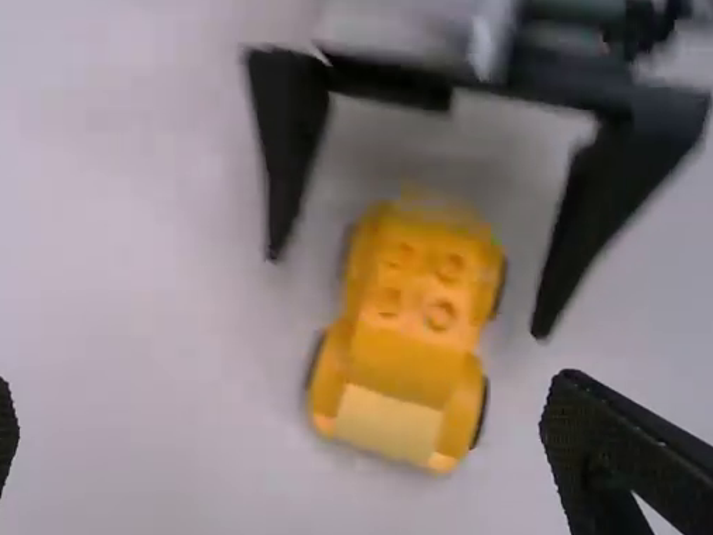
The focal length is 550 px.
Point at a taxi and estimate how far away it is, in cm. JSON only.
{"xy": [407, 342], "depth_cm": 16.6}
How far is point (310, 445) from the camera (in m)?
0.196
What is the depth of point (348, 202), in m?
0.240
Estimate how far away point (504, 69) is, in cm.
15.0
